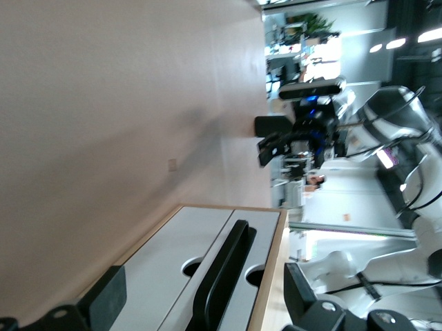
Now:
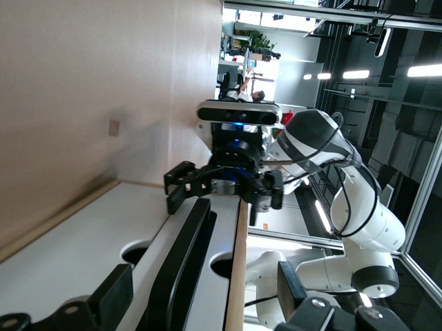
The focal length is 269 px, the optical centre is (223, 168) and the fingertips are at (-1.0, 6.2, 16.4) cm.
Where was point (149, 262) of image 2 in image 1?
[199, 275]
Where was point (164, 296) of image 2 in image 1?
[202, 303]
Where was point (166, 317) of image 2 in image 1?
[205, 319]
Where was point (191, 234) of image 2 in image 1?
[227, 251]
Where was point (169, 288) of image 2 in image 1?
[205, 297]
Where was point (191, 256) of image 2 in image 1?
[226, 270]
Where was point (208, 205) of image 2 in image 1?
[245, 225]
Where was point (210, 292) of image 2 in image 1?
[242, 298]
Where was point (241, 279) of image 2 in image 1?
[267, 287]
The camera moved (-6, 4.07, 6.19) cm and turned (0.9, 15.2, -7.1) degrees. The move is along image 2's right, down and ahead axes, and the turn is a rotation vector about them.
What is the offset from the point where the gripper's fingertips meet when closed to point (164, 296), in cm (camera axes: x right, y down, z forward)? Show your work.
In image 1: (202, 303)
Lens distortion: small
Without the rotation = (202, 303) rotated by (-0.9, -15.2, 7.1) degrees = (108, 309)
Shift in x = 108 - 164 = -56 px
Pixels from centre = 108 - 223 = -115 px
Depth = (focal length * move right - pixels from centre * move ahead) / shift = (269 * (-6) - (-115) * 6.19) / (-56) = (-1614 - (-711.85)) / (-56) = -902.15 / (-56) = 16.1 cm
Right of the camera = (x - centre x) * depth / focal length = (164 - 223) * 16.1 / 269 = -3.5 cm
Down from the camera = (y - centre y) * depth / focal length = (296 - 168) * 16.1 / 269 = 7.7 cm
Offset = (right, down, depth) - fingertips = (-3.5, 7.7, 16.1) - (-1.0, 6.2, 16.4) = (-2.5, 1.5, -0.3) cm
Would the fingertips close on that exact spot? maybe
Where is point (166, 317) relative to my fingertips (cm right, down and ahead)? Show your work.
In image 1: (205, 319)
Lens distortion: small
Without the rotation = (205, 319) rotated by (-0.9, -15.2, 7.1) degrees = (109, 327)
Shift in x = 109 - 166 = -57 px
Pixels from centre = 109 - 223 = -114 px
Depth = (focal length * move right - pixels from centre * move ahead) / shift = (269 * (-6) - (-114) * 6.19) / (-57) = (-1614 - (-705.66)) / (-57) = -908.34 / (-57) = 15.9 cm
Right of the camera = (x - centre x) * depth / focal length = (166 - 223) * 15.9 / 269 = -3.4 cm
Down from the camera = (y - centre y) * depth / focal length = (317 - 168) * 15.9 / 269 = 8.8 cm
Offset = (right, down, depth) - fingertips = (-3.4, 8.8, 15.9) - (-1.0, 6.2, 16.4) = (-2.4, 2.6, -0.5) cm
Would the fingertips close on that exact spot? no
